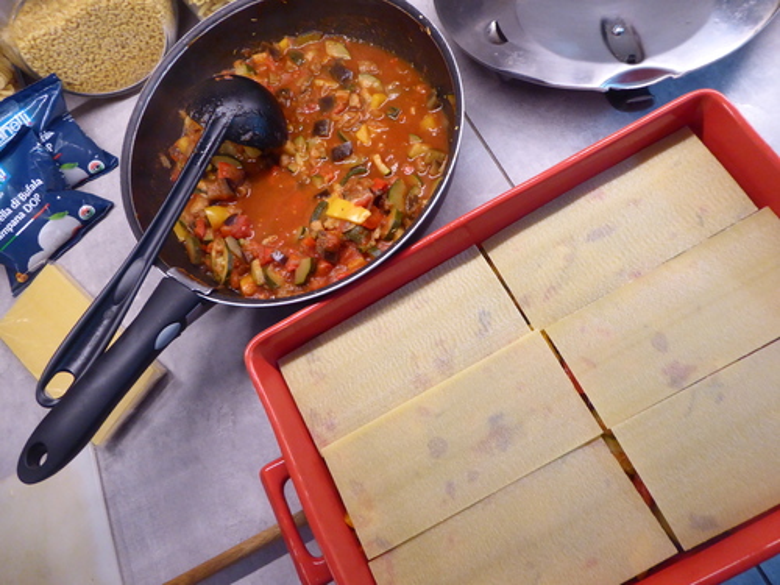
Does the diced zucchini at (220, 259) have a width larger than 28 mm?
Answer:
Nope
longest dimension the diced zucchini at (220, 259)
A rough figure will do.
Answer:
Somewhere around 33 mm.
